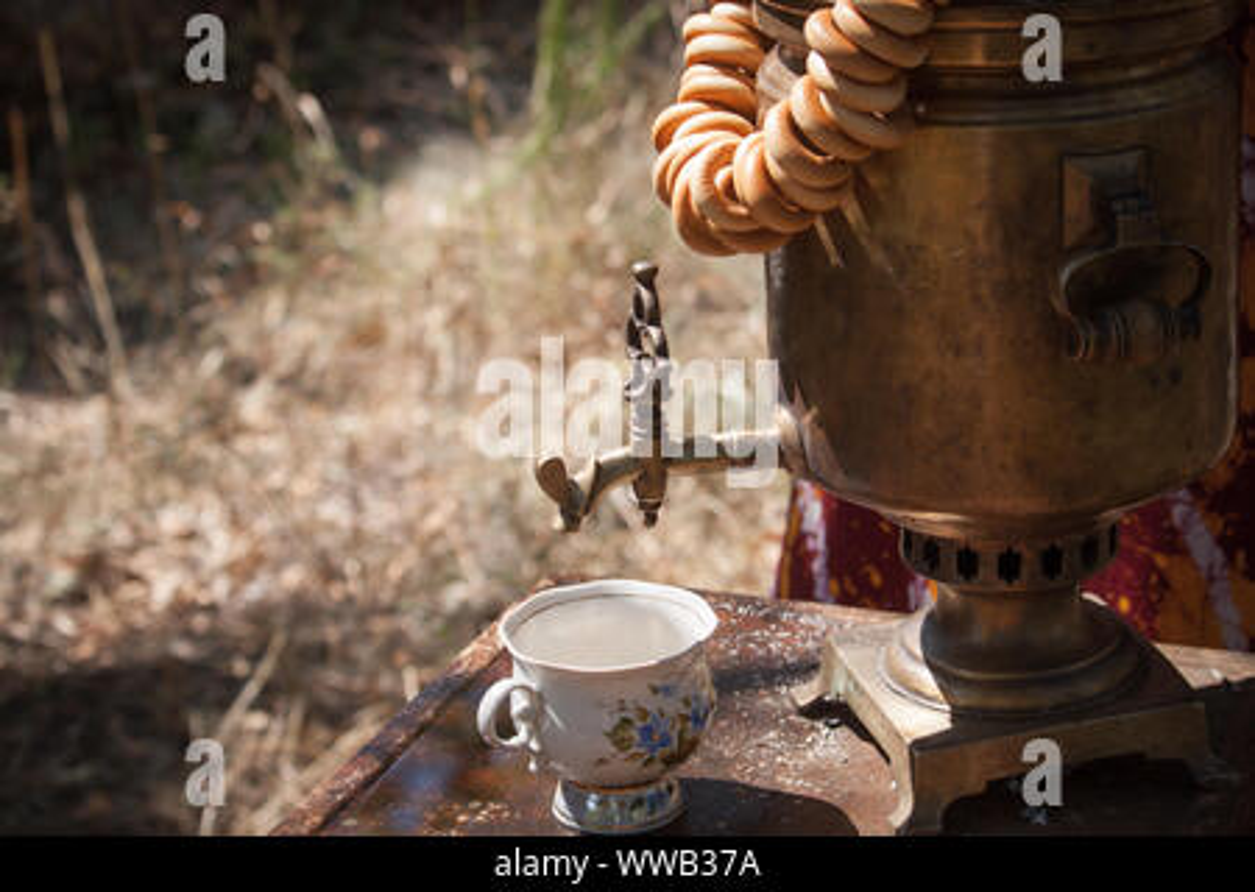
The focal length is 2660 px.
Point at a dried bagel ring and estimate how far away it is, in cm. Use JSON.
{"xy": [765, 190], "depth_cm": 101.5}
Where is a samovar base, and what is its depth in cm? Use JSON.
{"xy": [1002, 740], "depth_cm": 107.8}
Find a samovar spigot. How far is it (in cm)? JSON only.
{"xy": [648, 430], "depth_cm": 108.0}
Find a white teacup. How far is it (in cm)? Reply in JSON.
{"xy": [606, 698], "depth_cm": 105.5}
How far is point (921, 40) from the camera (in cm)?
99.0
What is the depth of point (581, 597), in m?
1.130
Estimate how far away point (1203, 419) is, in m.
1.058
